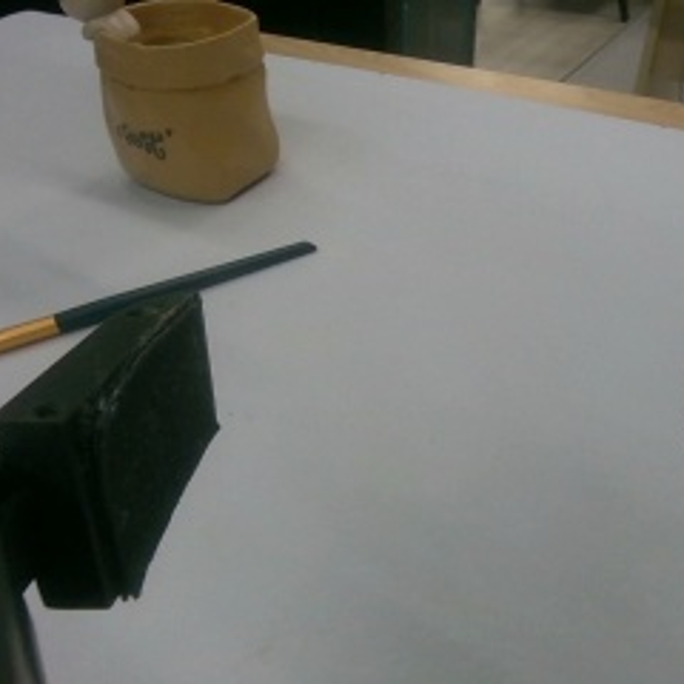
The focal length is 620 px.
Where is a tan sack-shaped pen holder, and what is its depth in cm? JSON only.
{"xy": [180, 72], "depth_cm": 26.9}
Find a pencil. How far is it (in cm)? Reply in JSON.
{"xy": [81, 317], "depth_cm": 24.1}
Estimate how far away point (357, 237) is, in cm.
28.8
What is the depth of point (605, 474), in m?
0.186
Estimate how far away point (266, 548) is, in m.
0.171
